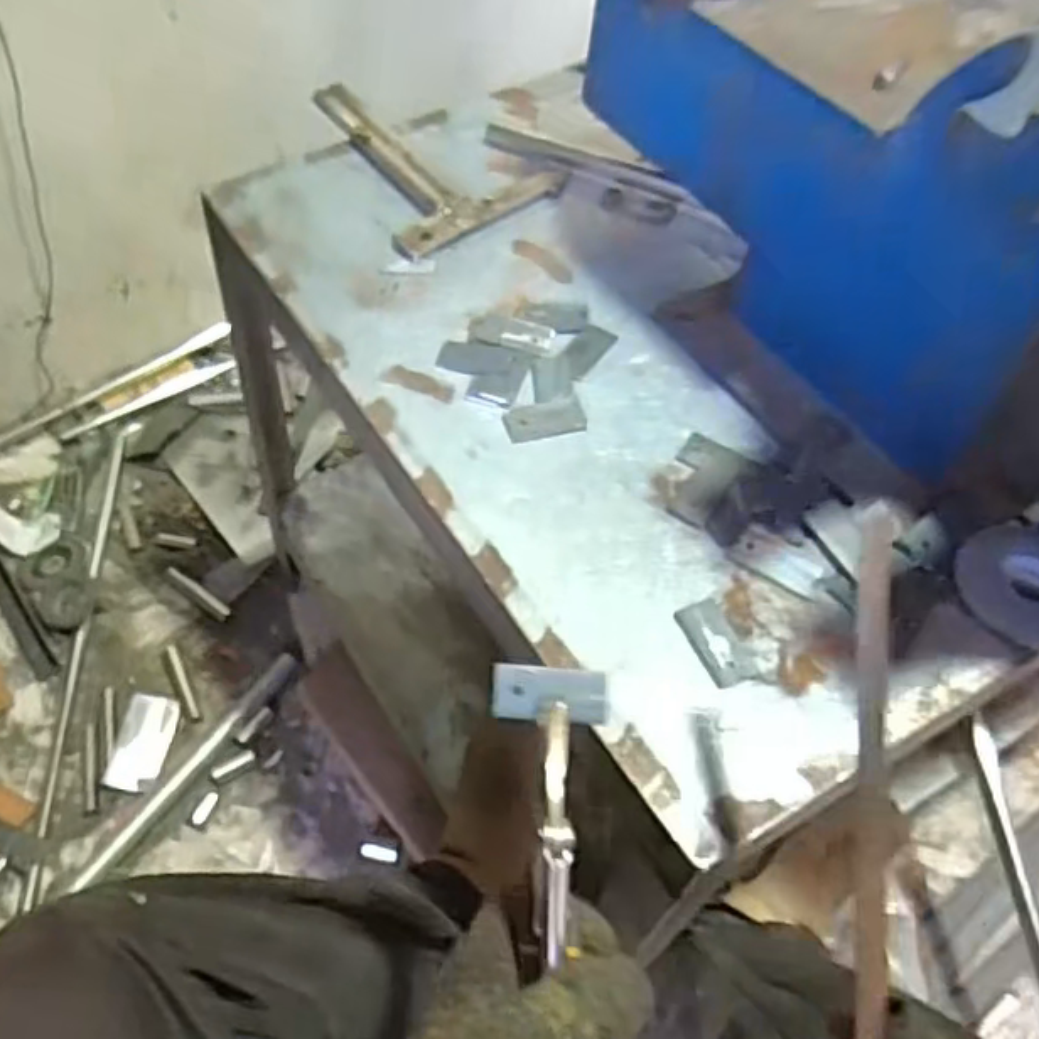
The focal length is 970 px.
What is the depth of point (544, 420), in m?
0.607
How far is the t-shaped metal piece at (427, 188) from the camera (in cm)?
76.7
